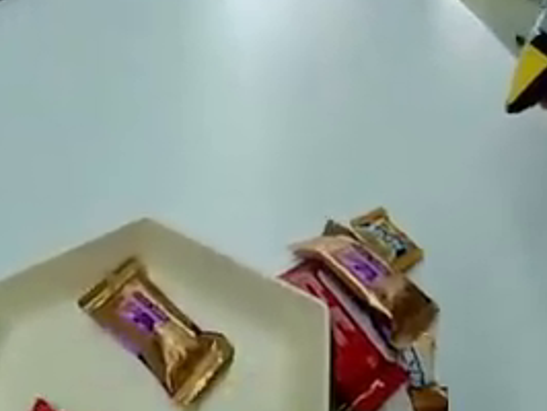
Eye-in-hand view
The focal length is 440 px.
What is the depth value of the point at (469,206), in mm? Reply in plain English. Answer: The estimated depth of the point at (469,206) from the camera is 278 millimetres.
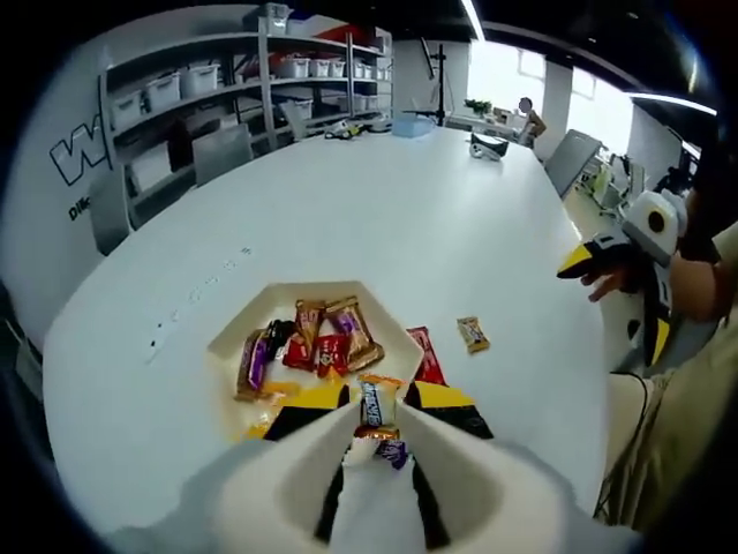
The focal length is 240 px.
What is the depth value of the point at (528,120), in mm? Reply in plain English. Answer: The estimated depth of the point at (528,120) from the camera is 2323 millimetres.
